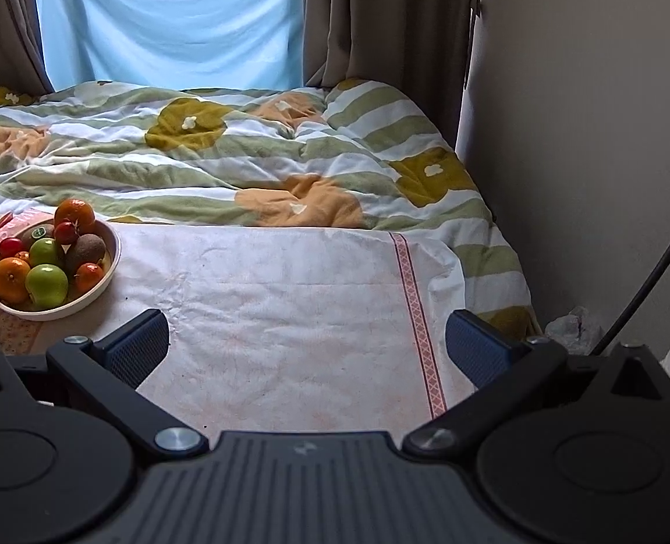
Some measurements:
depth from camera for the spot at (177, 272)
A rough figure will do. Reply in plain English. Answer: The spot at (177, 272) appears at a camera distance of 53 cm.
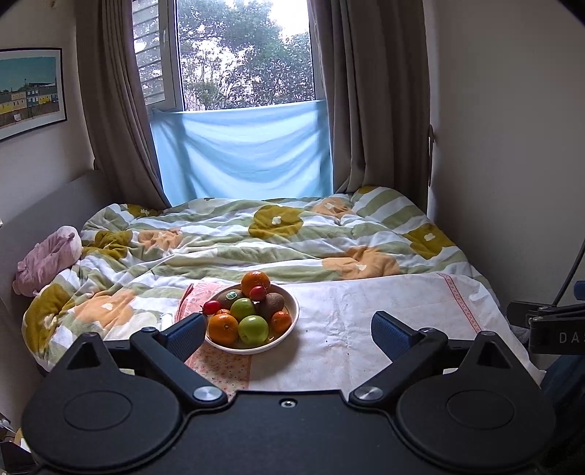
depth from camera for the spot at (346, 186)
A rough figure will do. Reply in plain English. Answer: The spot at (346, 186) appears at a camera distance of 154 cm.
